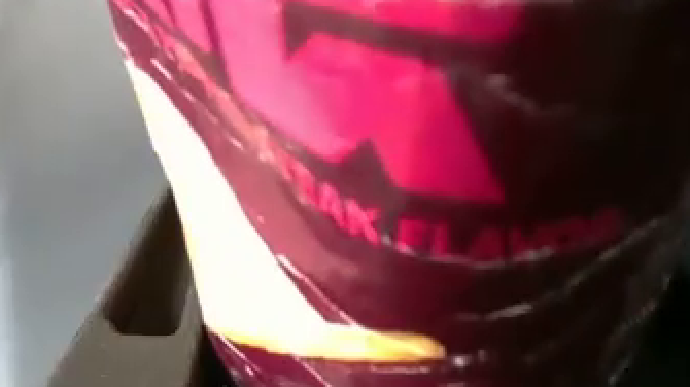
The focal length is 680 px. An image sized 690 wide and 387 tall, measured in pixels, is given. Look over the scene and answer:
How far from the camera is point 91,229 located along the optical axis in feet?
0.617

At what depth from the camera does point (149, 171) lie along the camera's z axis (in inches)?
7.82

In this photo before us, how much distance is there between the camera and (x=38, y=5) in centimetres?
26.1

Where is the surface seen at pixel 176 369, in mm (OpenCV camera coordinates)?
(-19, 20, 79)

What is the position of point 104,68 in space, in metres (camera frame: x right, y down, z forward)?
(-0.084, -0.044, 0.231)

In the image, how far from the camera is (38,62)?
0.778 feet

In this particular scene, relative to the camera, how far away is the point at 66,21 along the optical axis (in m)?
0.251

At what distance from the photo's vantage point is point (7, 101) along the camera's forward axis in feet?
0.741

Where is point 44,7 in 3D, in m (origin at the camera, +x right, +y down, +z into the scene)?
(-0.118, -0.073, 0.259)

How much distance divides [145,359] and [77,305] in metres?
0.104

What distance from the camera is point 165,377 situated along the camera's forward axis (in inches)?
3.06

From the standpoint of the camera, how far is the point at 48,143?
212 millimetres

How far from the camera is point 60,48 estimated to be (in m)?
0.242
